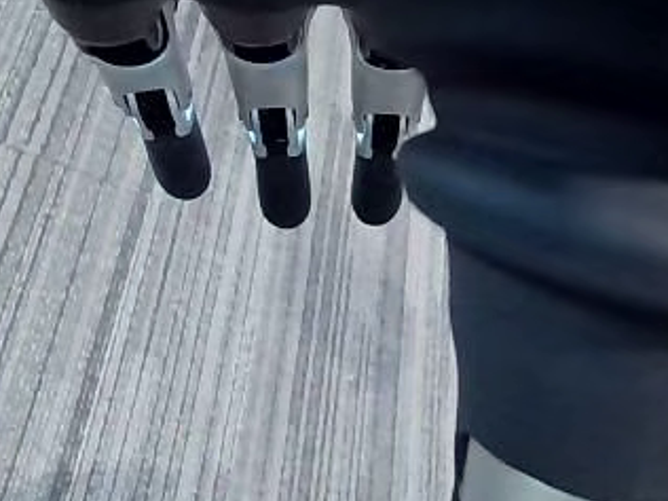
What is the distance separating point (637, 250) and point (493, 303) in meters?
0.015

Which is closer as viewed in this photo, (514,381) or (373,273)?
(514,381)

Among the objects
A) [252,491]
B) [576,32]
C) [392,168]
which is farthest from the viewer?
[252,491]

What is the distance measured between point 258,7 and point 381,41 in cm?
2.2

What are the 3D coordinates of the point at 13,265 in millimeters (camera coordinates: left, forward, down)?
(195, 417, 11)

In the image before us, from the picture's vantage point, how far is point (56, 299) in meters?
0.419

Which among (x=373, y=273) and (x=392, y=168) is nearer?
(x=392, y=168)

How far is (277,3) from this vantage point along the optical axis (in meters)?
0.086

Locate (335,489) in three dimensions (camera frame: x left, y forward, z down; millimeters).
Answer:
(-1, 438, 169)

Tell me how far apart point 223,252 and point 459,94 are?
435mm

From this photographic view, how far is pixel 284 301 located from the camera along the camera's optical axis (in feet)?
1.605

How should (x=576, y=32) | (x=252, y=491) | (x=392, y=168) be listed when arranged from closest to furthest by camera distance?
1. (x=576, y=32)
2. (x=392, y=168)
3. (x=252, y=491)

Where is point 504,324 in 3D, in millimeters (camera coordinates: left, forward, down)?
(-17, 60, 7)

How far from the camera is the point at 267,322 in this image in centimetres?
47.5

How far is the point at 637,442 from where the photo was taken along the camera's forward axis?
58mm

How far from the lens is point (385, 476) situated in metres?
0.458

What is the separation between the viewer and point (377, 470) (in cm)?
45.7

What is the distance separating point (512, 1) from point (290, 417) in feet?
1.377

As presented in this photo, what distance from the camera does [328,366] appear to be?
1.572ft

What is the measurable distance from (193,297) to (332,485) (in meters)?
0.165

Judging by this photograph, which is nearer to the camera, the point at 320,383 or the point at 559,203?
the point at 559,203

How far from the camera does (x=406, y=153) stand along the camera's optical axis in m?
0.066
